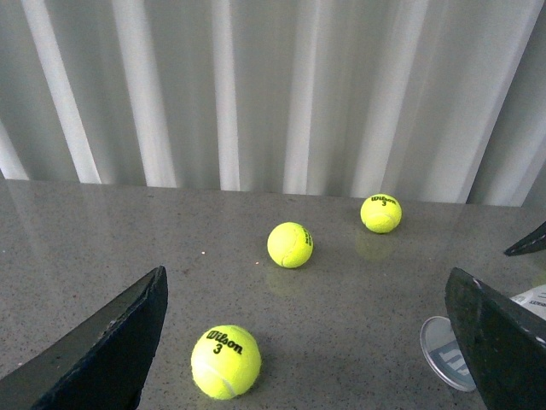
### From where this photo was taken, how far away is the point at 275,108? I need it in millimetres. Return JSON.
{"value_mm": 629}

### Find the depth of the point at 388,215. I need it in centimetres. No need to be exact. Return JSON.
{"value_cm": 57}

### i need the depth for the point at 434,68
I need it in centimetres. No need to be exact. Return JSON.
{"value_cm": 59}

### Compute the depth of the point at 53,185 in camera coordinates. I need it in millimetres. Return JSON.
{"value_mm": 680}

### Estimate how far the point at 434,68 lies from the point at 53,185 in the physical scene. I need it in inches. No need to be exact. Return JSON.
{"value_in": 30}

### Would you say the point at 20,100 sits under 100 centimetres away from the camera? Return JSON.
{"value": true}

